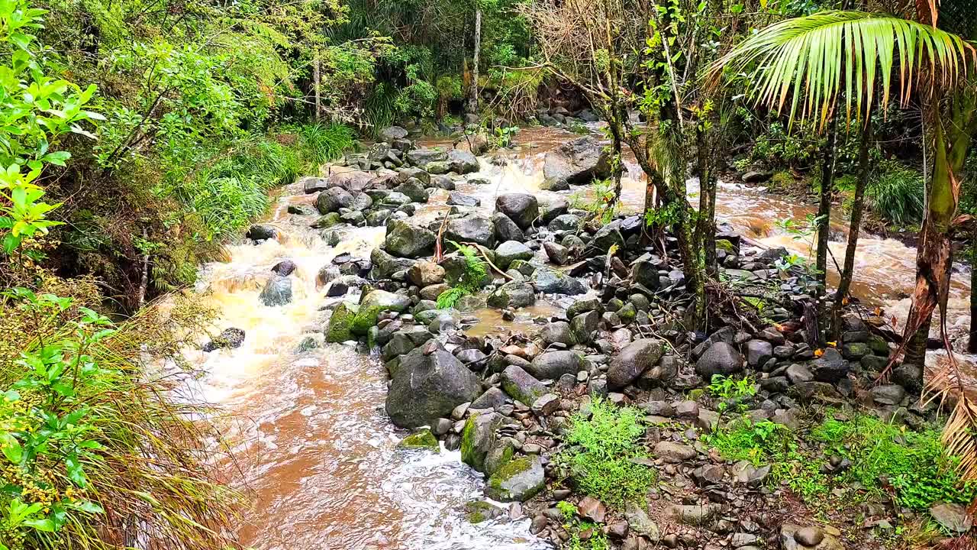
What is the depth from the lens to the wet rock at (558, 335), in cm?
614.8
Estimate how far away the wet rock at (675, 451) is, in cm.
441.8
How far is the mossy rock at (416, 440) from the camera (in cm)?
515.2
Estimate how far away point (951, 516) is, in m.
3.537
